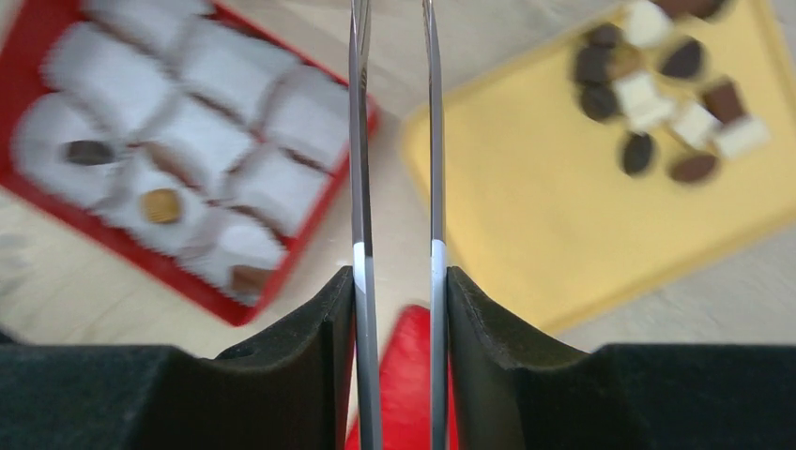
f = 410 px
For the shortest reach from an image edge to the red box at <28, 42>, should the arm enter from the left or right edge?
left
Pulling the yellow tray at <573, 234> toward the side edge of the photo it's closest to: left or right?
right
